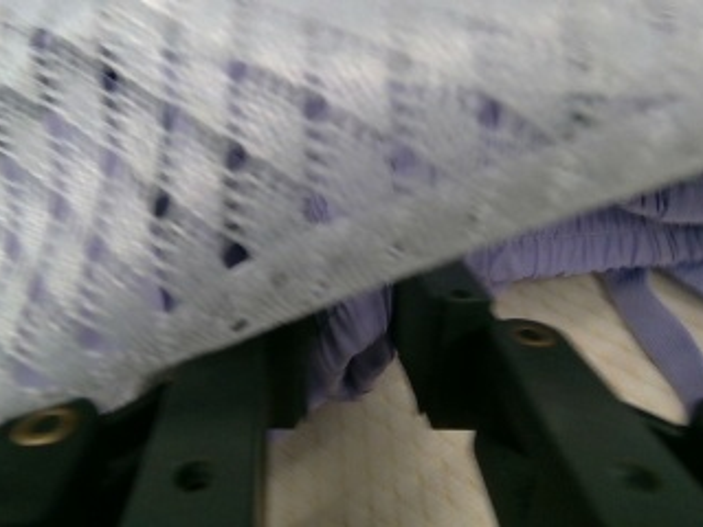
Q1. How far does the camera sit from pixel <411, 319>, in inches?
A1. 3.3 inches

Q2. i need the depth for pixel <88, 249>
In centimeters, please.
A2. 7.3 centimeters

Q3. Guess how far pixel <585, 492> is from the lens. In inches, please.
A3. 1.8 inches

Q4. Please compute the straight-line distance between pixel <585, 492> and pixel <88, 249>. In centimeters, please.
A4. 7.3 centimeters

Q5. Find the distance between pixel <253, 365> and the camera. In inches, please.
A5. 2.6 inches

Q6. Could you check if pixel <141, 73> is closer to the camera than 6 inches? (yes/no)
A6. yes

